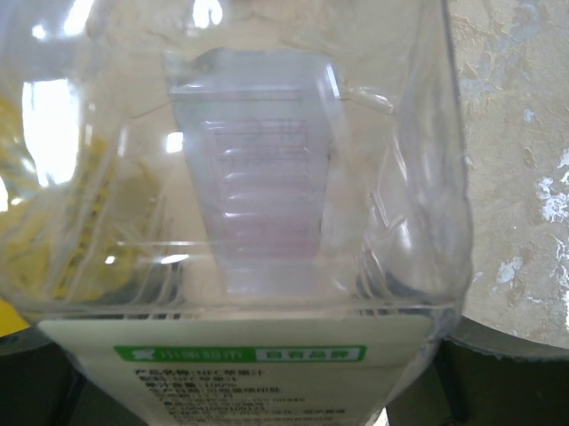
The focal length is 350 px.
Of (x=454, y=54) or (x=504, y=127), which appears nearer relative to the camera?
(x=504, y=127)

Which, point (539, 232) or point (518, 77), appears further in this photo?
point (518, 77)

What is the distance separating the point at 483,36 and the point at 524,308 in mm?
200

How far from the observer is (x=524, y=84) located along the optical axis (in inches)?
9.51

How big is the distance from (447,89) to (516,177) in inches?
3.26

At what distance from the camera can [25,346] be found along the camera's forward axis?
0.228 feet

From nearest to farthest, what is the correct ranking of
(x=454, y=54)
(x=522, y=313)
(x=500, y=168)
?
(x=522, y=313) < (x=500, y=168) < (x=454, y=54)

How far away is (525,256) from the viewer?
0.727 feet

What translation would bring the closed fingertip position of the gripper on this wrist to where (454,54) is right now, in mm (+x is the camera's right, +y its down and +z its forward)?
(136, -150, 119)

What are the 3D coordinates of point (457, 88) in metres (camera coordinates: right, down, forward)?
(0.127, -0.097, 0.261)

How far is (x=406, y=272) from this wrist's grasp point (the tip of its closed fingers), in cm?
12.4

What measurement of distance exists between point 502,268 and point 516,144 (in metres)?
0.086

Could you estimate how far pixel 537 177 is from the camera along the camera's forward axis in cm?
22.7

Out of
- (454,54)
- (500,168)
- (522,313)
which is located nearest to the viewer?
(522,313)

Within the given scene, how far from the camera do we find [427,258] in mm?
234

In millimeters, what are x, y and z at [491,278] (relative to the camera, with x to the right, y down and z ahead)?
(133, 41, 228)

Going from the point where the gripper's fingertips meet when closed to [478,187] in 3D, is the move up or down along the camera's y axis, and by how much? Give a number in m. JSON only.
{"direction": "up", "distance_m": 0.044}

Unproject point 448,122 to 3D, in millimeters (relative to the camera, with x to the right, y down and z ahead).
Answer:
(118, -70, 256)

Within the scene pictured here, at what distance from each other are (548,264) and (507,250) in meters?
0.023

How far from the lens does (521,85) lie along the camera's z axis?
0.795ft

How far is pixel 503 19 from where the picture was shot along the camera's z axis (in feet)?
0.841

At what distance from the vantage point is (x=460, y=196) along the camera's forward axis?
242 mm

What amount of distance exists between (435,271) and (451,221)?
1.44 inches

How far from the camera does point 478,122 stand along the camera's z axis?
0.251 m

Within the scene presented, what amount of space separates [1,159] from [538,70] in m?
0.375

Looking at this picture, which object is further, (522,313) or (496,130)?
(496,130)
